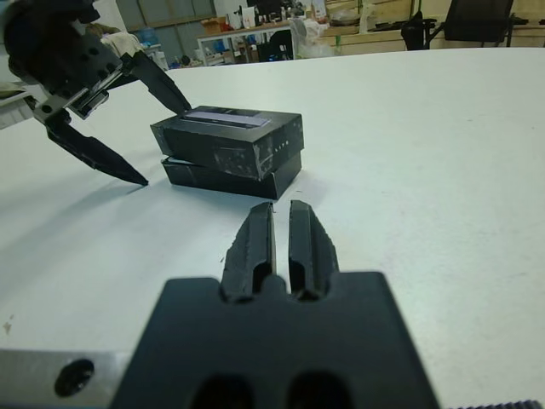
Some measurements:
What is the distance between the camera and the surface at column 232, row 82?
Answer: 56.0 centimetres.
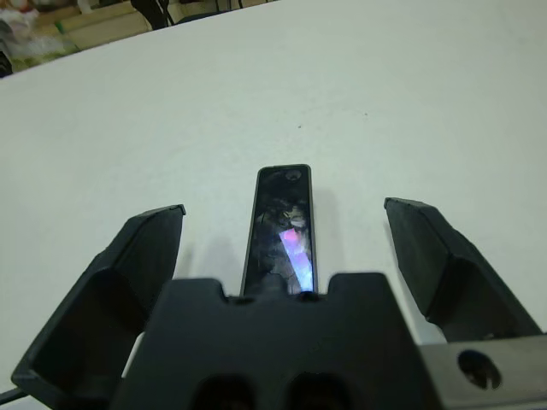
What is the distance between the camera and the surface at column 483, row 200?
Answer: 14.1 centimetres.
